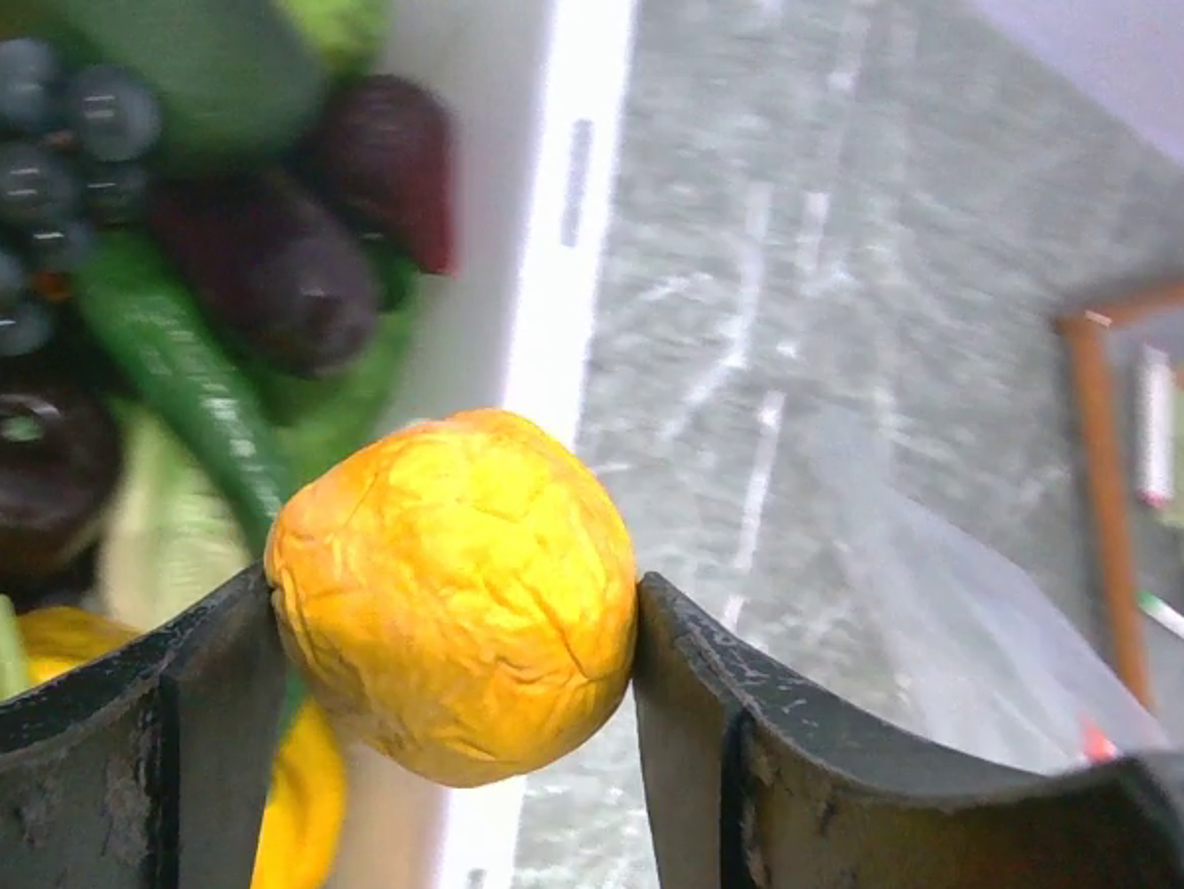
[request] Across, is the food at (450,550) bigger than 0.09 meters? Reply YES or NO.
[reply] NO.
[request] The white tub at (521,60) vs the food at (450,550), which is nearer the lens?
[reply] That would be the food.
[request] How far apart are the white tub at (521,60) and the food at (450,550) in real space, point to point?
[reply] Somewhere around 184 millimeters.
